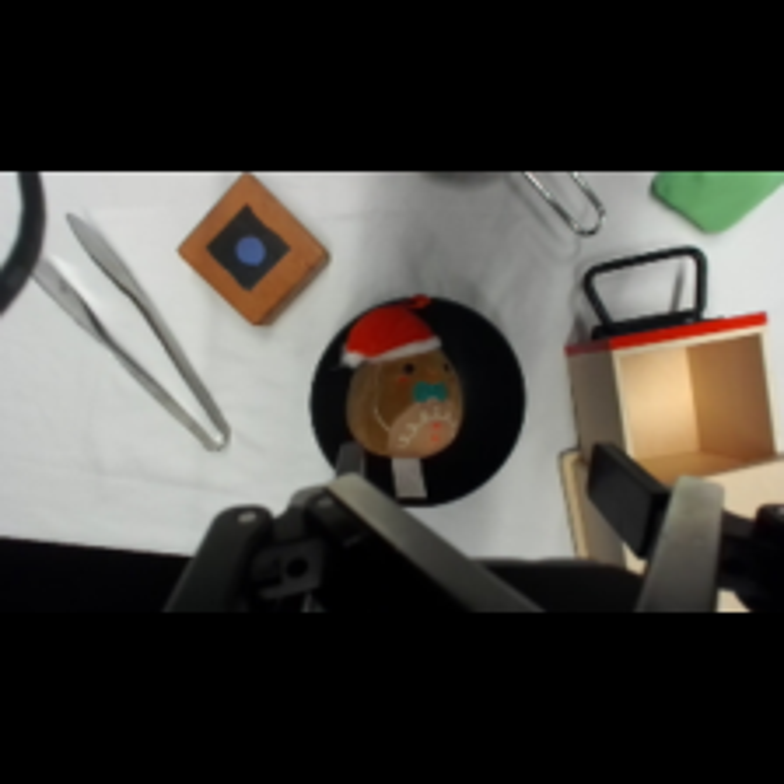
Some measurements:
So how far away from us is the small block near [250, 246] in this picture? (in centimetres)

Roughly 34.7 centimetres.

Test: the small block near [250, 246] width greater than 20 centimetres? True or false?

false

